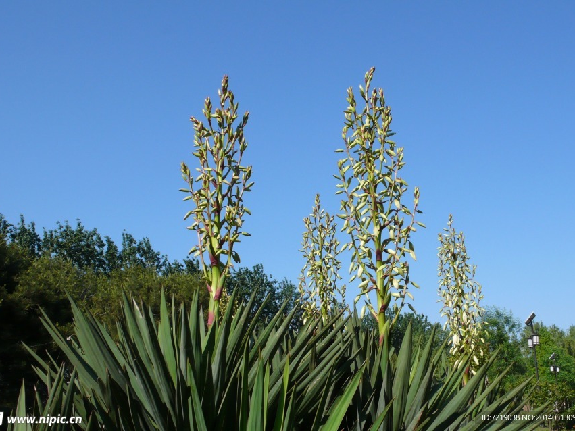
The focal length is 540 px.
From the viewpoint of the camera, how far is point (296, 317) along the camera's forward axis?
24940 mm

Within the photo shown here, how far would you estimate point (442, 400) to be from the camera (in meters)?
4.04

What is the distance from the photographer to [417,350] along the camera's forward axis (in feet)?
15.2

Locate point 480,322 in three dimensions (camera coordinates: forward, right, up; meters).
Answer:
(9.76, 3.46, -1.92)

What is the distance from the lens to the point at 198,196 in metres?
4.37

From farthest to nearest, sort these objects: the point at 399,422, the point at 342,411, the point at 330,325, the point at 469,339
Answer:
1. the point at 469,339
2. the point at 330,325
3. the point at 399,422
4. the point at 342,411

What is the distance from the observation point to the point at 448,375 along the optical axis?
4.72 meters

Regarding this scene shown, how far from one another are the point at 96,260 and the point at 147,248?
20.4 ft

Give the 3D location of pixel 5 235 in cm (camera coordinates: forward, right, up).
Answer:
(2550, -1327, -94)

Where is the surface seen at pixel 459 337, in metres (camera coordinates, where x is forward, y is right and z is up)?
(9.69, 3.07, -2.18)

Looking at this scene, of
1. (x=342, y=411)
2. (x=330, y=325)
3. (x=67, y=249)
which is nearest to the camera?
(x=342, y=411)

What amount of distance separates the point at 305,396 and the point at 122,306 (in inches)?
67.8

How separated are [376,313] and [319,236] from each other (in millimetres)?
6439

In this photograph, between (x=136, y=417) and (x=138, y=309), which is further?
(x=138, y=309)

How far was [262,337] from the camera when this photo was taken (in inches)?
162

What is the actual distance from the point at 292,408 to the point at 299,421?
0.60 metres

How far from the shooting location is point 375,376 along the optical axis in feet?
12.3

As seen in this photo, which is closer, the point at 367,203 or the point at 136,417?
the point at 136,417

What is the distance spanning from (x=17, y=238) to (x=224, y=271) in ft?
217

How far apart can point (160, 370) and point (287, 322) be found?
1114 mm

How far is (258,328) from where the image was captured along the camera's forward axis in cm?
627

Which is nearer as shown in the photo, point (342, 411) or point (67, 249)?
point (342, 411)

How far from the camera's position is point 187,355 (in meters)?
3.37
